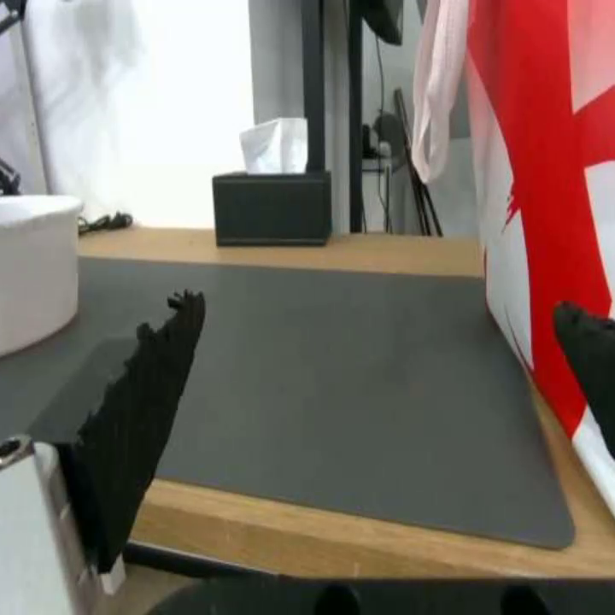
Prompt: The white tissue at (274, 146) — depth, in centimetres?
Response: Close to 76.7 cm.

Prompt: How long is the black tissue box at (260, 210), as best you can tell, in centimetres?
Response: It's about 20.9 cm long.

Prompt: Distance of the black tissue box at (260, 210) from the lens, in centimetres?
Response: 73.7 cm.

